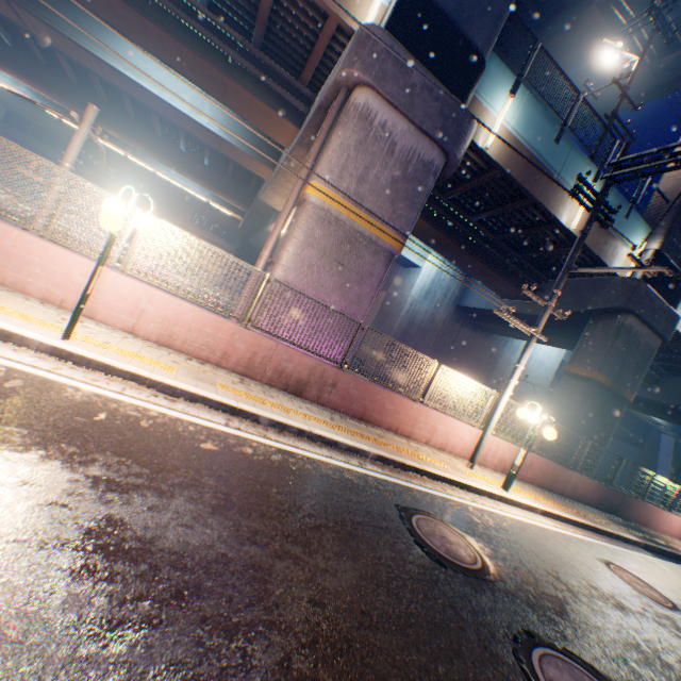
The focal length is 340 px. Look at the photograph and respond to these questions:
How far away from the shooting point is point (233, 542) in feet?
9.50

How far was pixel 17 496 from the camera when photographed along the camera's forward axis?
7.75ft

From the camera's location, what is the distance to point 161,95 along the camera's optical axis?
15.1 meters

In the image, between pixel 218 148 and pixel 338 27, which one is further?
pixel 218 148

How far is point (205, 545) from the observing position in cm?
272

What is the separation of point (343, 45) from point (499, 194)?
7.61m

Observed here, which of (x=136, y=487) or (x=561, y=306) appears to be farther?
(x=561, y=306)

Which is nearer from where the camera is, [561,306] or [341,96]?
[341,96]

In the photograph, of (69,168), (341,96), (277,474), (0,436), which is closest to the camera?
(0,436)

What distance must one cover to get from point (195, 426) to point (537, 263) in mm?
17933

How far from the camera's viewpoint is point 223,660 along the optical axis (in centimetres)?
196

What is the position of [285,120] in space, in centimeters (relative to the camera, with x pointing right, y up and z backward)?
(-196, 785, -1216)

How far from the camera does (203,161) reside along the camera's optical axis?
2584cm

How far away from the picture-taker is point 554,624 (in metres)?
4.04

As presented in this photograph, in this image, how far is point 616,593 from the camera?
236 inches

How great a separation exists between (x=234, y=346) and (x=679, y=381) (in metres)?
28.9

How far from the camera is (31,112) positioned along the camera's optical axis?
124 ft

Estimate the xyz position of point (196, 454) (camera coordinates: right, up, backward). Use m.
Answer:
(-1.68, -1.33, -3.96)

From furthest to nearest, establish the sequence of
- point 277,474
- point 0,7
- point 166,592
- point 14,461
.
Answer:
point 0,7, point 277,474, point 14,461, point 166,592

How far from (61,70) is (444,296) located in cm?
2888

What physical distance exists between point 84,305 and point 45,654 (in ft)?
15.0

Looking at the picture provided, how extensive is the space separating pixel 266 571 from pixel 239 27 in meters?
15.0

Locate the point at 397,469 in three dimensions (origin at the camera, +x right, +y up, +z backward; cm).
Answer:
(116, -264, -694)
